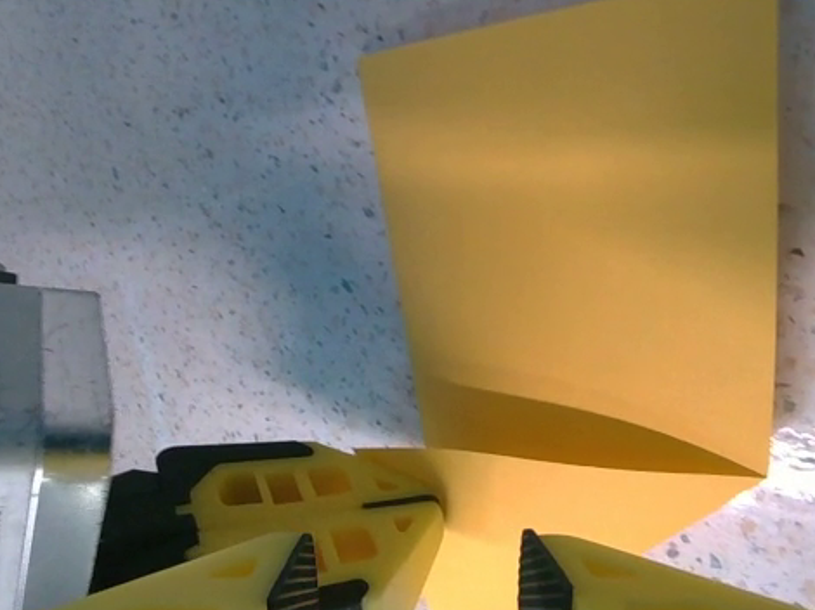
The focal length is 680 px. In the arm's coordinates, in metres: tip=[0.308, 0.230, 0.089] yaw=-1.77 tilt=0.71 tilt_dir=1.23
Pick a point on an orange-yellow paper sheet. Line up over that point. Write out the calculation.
Orange-yellow paper sheet: pixel (576, 158)
Going straight down, the gripper lands at: (650, 368)
Offset right in the image ≈ -0.020 m
Offset up in the image ≈ 0.044 m
Image right, in the arm's axes = (cos(yaw), sin(yaw)) = (cos(-1.77), sin(-1.77)) = (-0.198, -0.980)
Image up, in the arm's axes = (-sin(yaw), cos(yaw)) = (0.980, -0.198)
Move = offset right × image right + offset up × image up = -0.020 × (-0.198, -0.980) + 0.044 × (0.980, -0.198) = (0.047, 0.011) m
Target = tip + move = (0.308, 0.230) + (0.047, 0.011) = (0.355, 0.241) m
Length of the move = √(0.047² + 0.011²) = 0.048 m
Lined up to begin with (within 0.02 m)? 0.048 ≥ 0.02, so no
